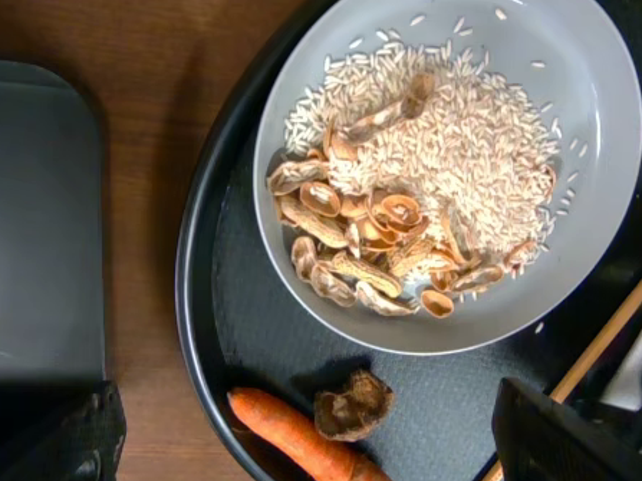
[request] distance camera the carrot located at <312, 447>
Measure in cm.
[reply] 24.6cm, roughly.
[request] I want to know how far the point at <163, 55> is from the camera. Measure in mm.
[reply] It's roughly 201mm from the lens.
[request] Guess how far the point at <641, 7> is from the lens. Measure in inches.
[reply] Depth: 8.7in.
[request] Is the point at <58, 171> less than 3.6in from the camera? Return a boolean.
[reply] false
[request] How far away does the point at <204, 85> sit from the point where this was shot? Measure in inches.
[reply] Looks like 8.2in.
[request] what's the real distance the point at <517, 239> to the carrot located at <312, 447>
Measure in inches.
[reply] Close to 6.0in.
